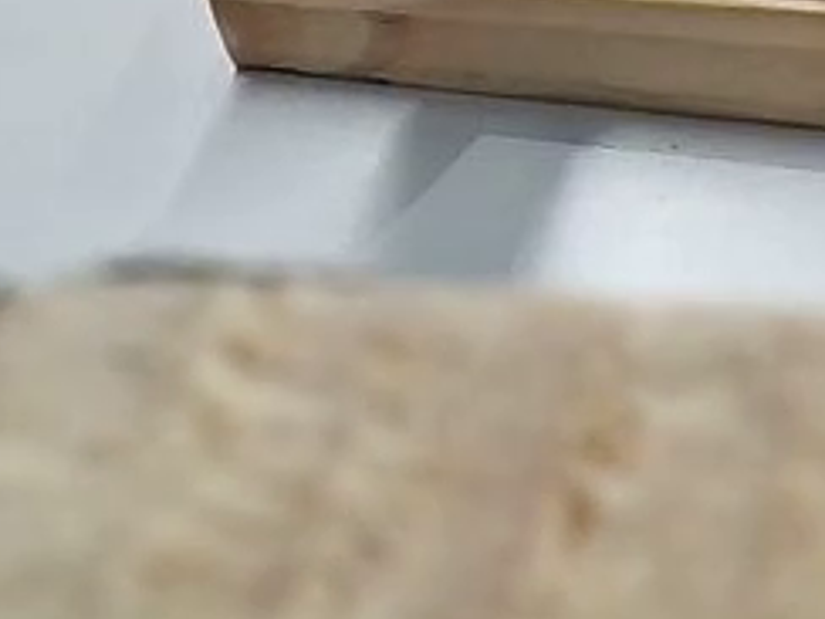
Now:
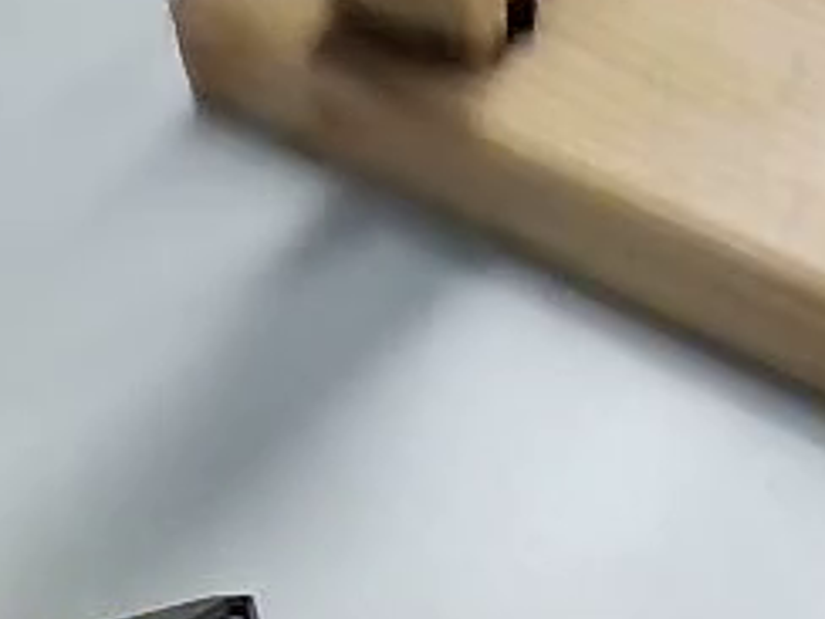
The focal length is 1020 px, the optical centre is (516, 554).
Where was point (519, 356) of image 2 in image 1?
[662, 203]
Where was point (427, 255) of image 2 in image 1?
[531, 140]
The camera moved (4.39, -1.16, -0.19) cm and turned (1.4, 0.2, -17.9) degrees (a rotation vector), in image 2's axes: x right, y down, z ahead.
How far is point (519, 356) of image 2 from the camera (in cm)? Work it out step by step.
Same point in image 1: (662, 203)
Lens distortion: small
Without the rotation = (662, 203) rotated by (-1.4, -0.2, 17.9) degrees = (753, 291)
Disparity in x = 753 - 519 = 234 px
Pixels from centre = 753 - 516 = 237 px
Depth = (focal length · move right - pixels from centre · move ahead) / disparity = (1020 · 4.39 - 237 · (-0.19)) / 234 = (4477.8 - (-45.03)) / 234 = 4522.83 / 234 = 19.3 cm
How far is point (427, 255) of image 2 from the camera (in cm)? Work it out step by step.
Same point in image 1: (531, 140)
Lens distortion: small
Without the rotation = (531, 140) rotated by (-1.4, -0.2, 17.9) degrees = (649, 192)
Disparity in x = 649 - 427 = 222 px
Pixels from centre = 649 - 516 = 133 px
Depth = (focal length · move right - pixels from centre · move ahead) / disparity = (1020 · 4.39 - 133 · (-0.19)) / 222 = (4477.8 - (-25.27)) / 222 = 4503.07 / 222 = 20.3 cm
